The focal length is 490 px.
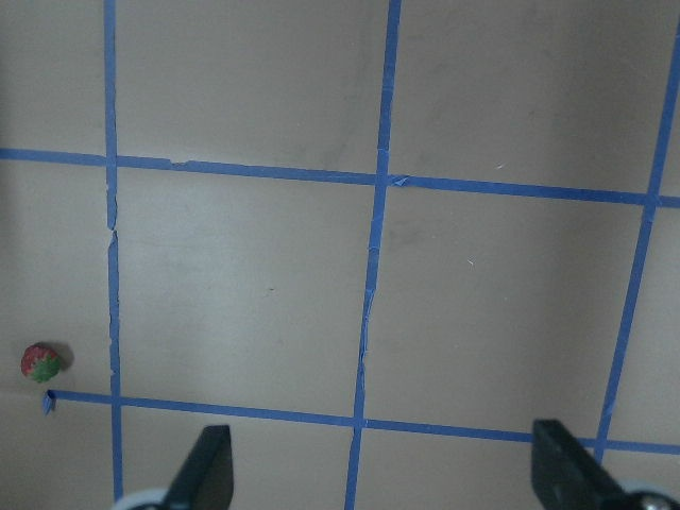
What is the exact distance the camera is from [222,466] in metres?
0.14

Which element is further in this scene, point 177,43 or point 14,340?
point 14,340

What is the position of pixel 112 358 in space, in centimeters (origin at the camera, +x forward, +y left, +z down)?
(48.7, 22.7, 10.1)

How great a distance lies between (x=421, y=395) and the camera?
47.9cm

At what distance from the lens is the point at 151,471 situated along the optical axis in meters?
0.51

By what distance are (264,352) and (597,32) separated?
0.40 m

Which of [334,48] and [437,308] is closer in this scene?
[334,48]

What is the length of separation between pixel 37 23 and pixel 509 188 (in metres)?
0.43

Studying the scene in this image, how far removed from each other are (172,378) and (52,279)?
149 millimetres

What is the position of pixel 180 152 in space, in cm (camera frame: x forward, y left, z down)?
(44.1, 14.4, -9.3)

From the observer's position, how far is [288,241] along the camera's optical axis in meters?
0.45

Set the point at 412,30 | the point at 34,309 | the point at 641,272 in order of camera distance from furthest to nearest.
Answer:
the point at 34,309 → the point at 641,272 → the point at 412,30

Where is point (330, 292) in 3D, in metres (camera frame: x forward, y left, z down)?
(0.462, 0.010, 0.034)

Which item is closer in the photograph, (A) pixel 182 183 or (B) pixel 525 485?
(A) pixel 182 183

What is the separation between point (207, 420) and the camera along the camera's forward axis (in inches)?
19.53

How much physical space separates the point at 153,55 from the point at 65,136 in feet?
0.36

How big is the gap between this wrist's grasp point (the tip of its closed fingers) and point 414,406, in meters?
0.34

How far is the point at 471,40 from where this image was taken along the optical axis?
0.41 meters

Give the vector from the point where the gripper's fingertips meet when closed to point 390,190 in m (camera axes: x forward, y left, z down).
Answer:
(0.279, -0.031, -0.116)

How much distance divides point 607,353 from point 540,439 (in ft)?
1.24

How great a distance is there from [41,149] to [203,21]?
187mm

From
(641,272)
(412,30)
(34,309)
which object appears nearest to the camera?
(412,30)

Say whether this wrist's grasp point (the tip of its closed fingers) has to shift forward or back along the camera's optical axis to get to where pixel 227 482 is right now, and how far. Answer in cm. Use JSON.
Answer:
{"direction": "back", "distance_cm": 1.9}

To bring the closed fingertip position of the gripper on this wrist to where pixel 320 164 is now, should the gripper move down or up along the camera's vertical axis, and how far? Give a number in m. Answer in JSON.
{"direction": "up", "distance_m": 0.140}

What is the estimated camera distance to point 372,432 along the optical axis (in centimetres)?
49.0

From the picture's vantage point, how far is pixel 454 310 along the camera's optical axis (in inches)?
18.10

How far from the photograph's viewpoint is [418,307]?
0.46m
